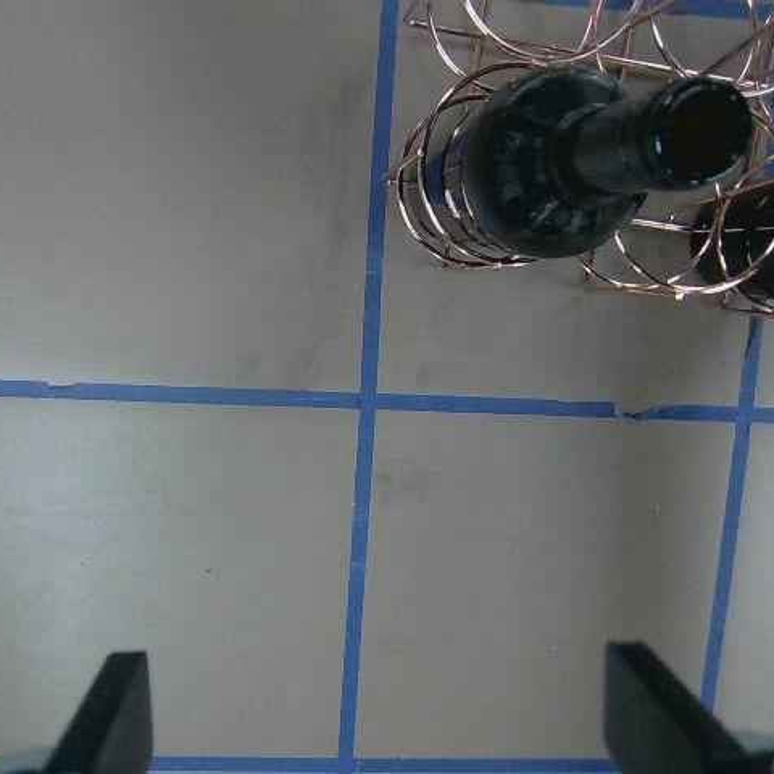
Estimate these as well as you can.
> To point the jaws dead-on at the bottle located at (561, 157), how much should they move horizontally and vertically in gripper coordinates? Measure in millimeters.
70 mm to the right / 127 mm up
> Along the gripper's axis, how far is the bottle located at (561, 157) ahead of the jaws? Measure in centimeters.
10.3 cm
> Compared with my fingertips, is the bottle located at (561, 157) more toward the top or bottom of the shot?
top
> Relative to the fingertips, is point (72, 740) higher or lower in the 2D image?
lower
